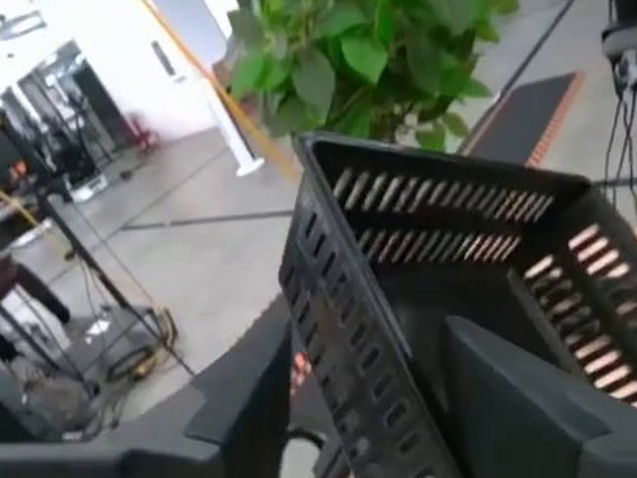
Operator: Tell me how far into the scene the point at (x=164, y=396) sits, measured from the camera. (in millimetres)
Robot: 2263 millimetres
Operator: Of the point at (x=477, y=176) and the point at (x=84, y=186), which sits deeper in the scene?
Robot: The point at (x=84, y=186)
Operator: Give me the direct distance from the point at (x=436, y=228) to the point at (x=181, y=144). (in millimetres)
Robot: 6246 millimetres
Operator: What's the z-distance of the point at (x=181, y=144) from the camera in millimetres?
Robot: 6104 millimetres
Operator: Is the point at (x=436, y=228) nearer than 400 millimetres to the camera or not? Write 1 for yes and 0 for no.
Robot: 1
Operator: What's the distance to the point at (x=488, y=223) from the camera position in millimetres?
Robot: 217 millimetres
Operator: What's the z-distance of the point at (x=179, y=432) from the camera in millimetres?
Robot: 59 millimetres
